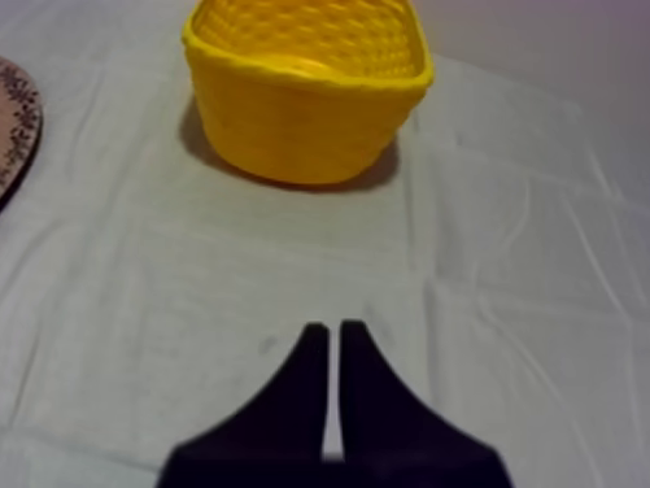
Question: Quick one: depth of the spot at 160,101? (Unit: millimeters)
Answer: about 410 mm

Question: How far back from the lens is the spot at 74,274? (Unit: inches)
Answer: about 11.2 in

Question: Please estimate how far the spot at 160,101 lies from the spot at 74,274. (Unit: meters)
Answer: about 0.190 m

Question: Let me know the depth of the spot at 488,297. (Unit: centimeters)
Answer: about 35.3 cm

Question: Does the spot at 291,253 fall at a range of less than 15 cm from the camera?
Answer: no

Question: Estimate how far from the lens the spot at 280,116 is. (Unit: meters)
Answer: about 0.315 m

